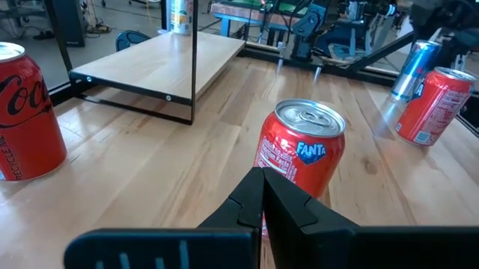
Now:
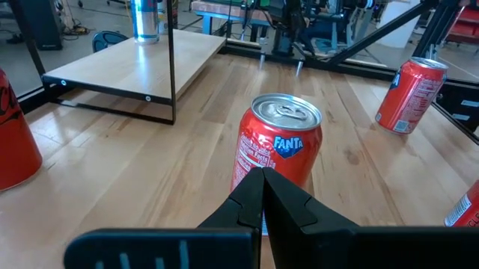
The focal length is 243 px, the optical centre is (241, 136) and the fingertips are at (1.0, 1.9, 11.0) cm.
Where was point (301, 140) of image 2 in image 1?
[324, 147]
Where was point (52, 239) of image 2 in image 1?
[73, 231]
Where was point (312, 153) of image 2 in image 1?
[334, 161]
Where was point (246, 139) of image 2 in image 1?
[268, 143]
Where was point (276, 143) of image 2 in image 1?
[299, 149]
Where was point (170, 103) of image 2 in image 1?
[189, 103]
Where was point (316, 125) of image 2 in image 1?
[340, 132]
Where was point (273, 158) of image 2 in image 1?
[295, 164]
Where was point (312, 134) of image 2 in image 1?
[335, 141]
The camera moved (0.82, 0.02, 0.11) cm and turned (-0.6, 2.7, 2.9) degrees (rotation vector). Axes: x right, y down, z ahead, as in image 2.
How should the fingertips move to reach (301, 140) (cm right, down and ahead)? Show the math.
Match in image 1: (324, 147)
Lens distortion: small
Corrected for the turn = (324, 147) rotated by (0.6, -2.7, -2.9) degrees = (312, 140)
Parallax in x = 312 - 301 = 11 px
Pixels from centre = 312 - 241 = 71 px
Depth = (focal length * move right - pixels from centre * move ahead) / parallax = (243 * 0.82 - 71 * 0.11) / 11 = (199.26 - 7.81) / 11 = 191.45 / 11 = 17.4 cm
Right of the camera = (x - centre x) * depth / focal length = (301 - 241) * 17.4 / 243 = 4.3 cm
Down from the camera = (y - centre y) * depth / focal length = (140 - 136) * 17.4 / 243 = 0.3 cm
Offset = (right, down, depth) - fingertips = (4.3, 0.3, 17.4) - (1.0, 1.9, 11.0) = (3.3, -1.6, 6.4) cm
Would closing now pinch that exact spot? no
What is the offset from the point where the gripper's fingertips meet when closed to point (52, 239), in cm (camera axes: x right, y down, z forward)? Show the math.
Match in image 1: (73, 231)
Lens distortion: small
Corrected for the turn = (73, 231) rotated by (0.6, -2.7, -2.9) degrees = (61, 240)
Parallax in x = 61 - 52 = 9 px, too small to triangulate
Depth ~ 20.5 cm
Right of the camera ~ -16.1 cm
Down from the camera ~ 8.8 cm
Offset = (right, down, depth) - fingertips = (-16.1, 8.8, 20.5) - (1.0, 1.9, 11.0) = (-17.1, 6.9, 9.5) cm
Would closing now pinch that exact spot? no
